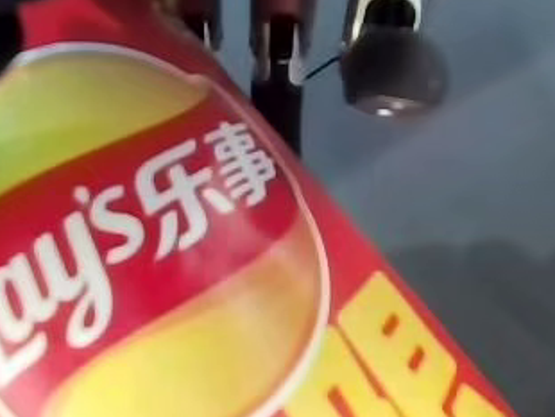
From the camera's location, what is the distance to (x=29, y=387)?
69 millimetres

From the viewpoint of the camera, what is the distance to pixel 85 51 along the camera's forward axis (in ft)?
0.256

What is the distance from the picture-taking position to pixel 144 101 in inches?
3.08

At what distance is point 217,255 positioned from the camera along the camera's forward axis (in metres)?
0.074

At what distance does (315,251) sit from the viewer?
8.0 cm

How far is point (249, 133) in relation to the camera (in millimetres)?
84

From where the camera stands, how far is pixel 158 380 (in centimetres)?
6.9

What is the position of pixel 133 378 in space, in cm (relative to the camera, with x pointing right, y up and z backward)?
(-1.7, -2.0, -6.8)

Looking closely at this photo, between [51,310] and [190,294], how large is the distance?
0.057ft

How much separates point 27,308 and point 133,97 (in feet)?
0.103

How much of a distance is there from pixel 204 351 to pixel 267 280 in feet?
0.040

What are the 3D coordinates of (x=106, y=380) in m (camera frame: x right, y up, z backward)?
(-0.021, -0.021, -0.068)

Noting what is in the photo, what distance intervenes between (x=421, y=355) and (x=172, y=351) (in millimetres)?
35

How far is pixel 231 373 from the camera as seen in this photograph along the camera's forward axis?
2.77 inches

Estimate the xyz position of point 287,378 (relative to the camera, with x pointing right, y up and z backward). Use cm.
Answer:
(0.1, -2.1, -7.2)

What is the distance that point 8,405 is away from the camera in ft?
0.227
